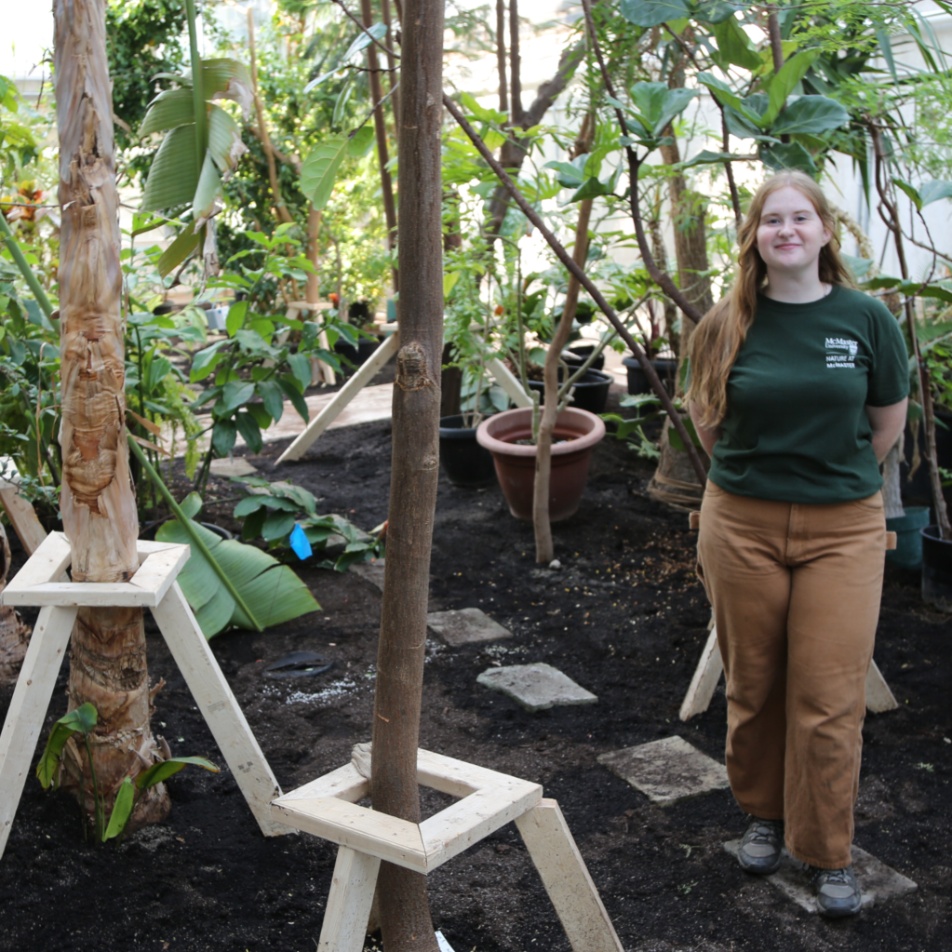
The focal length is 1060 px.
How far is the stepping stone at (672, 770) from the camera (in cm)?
316.6
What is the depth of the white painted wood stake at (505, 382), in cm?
613.7
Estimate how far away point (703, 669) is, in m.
3.48
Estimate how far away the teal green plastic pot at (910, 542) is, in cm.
464.5
